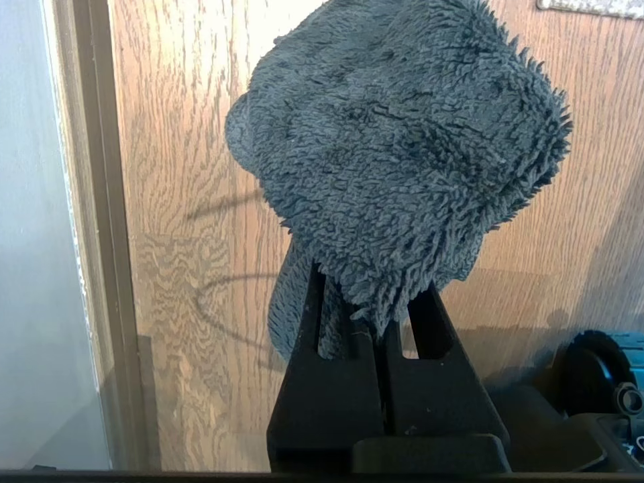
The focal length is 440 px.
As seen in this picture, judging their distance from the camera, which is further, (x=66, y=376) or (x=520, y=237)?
(x=520, y=237)

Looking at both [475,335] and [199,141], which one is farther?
[475,335]

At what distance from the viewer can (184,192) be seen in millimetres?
484

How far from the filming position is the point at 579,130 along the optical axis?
17.77 inches

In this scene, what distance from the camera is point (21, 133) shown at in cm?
33.7

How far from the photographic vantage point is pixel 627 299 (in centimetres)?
52.9

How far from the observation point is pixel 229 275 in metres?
0.525

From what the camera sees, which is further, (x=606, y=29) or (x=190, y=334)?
(x=190, y=334)

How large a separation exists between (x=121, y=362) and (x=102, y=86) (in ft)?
1.027

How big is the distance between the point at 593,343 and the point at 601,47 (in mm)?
318

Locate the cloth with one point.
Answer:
[398,148]

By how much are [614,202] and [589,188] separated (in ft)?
0.114

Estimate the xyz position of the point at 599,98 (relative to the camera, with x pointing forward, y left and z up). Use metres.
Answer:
(0.439, -0.280, 0.144)

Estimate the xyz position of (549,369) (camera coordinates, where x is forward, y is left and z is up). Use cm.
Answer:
(57.0, -29.9, -16.9)

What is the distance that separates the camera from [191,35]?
0.422 meters

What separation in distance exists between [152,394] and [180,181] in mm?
308

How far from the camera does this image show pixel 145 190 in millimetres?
483

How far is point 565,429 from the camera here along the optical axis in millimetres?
379
